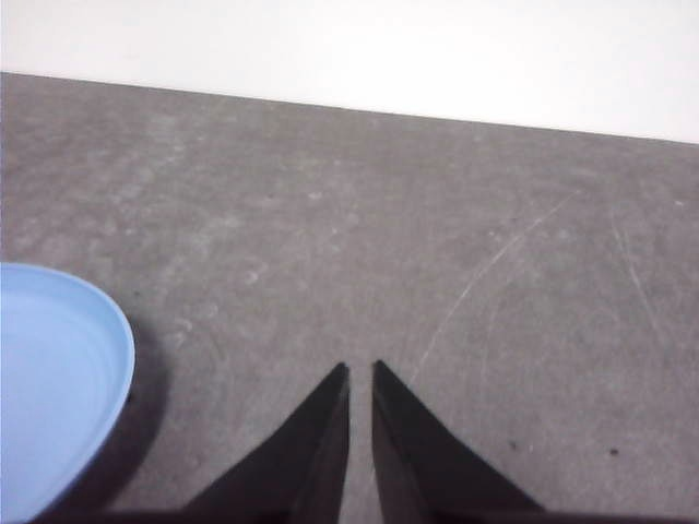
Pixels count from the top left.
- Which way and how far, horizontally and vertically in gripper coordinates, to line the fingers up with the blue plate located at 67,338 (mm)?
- left: 161 mm; down: 66 mm
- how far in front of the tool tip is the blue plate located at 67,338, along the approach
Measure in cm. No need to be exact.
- 13 cm
